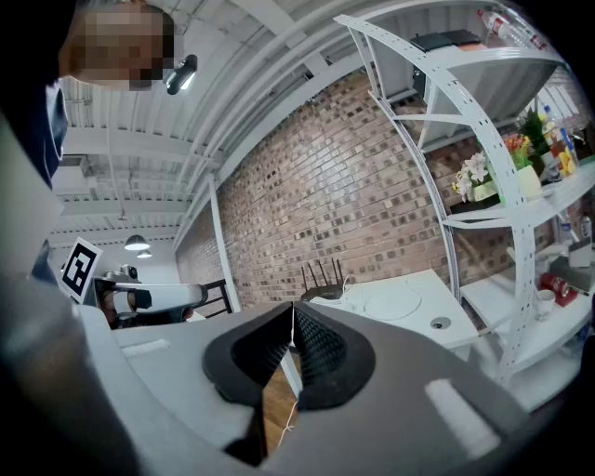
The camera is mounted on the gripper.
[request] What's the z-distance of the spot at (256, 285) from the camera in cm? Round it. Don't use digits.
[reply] One hundred fifty-three centimetres.
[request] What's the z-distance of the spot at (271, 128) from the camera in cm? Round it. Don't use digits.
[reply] One hundred twenty-two centimetres.
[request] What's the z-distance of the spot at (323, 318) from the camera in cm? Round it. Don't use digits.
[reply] Seven centimetres.
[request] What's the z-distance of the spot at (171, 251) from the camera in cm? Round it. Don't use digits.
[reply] Four hundred two centimetres.
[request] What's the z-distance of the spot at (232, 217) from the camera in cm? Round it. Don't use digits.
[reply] One hundred seventy-one centimetres.
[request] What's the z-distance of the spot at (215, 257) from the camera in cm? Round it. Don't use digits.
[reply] Two hundred fourteen centimetres.
